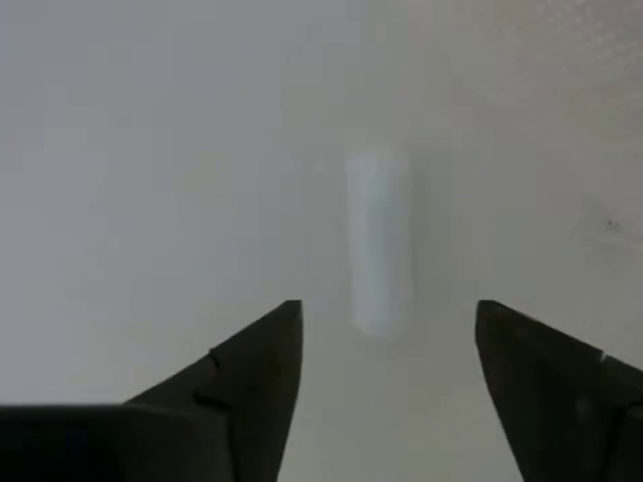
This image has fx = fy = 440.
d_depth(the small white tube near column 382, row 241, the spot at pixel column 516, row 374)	11.9 cm
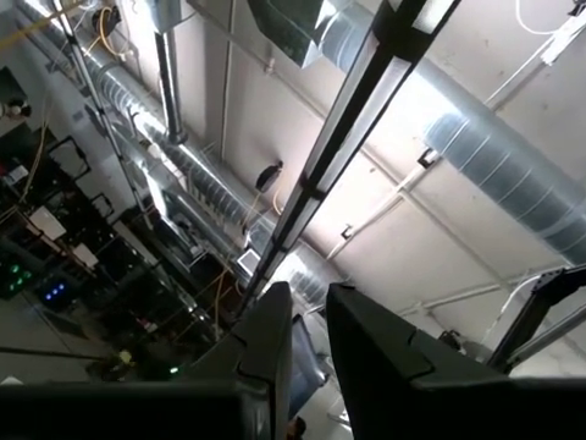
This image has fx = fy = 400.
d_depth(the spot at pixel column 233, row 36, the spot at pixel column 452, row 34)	110.2 cm
